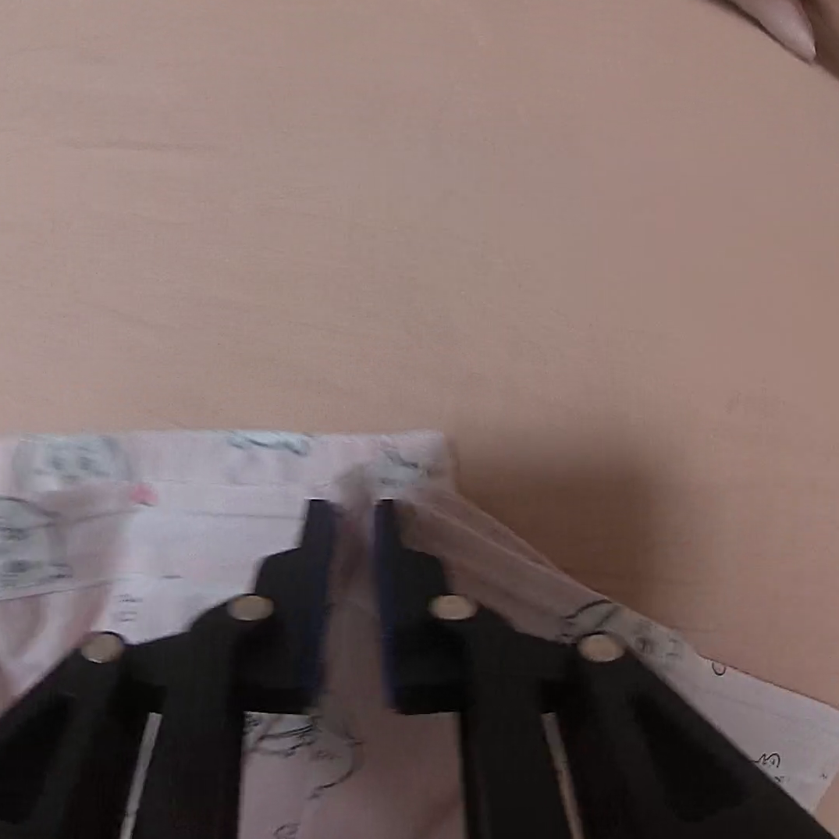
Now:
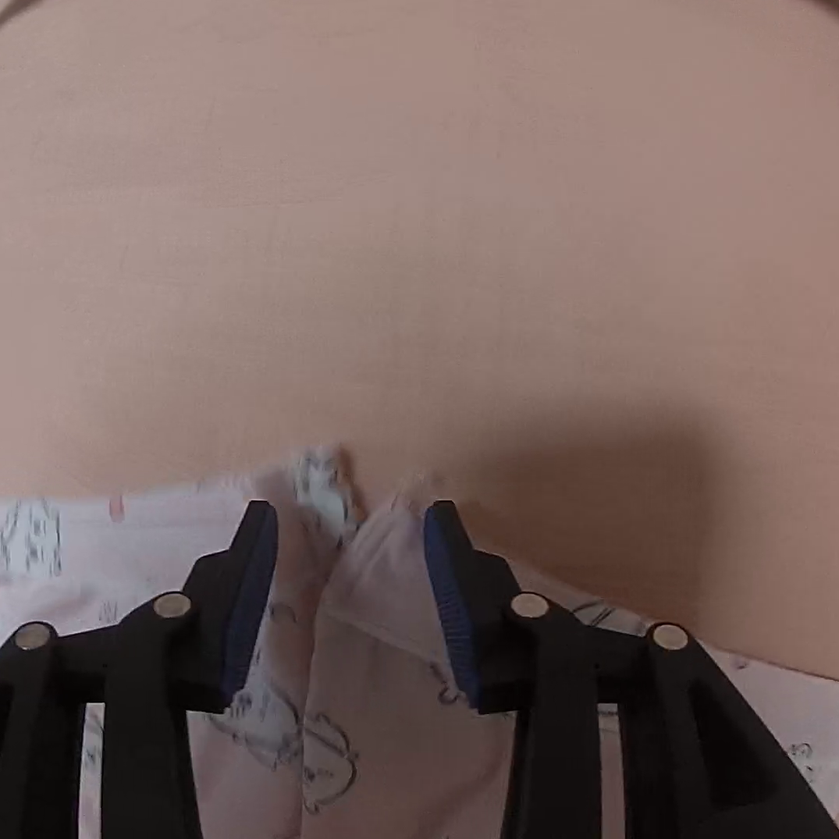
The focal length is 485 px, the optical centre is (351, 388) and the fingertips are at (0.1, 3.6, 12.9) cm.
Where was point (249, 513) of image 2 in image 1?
[313, 512]
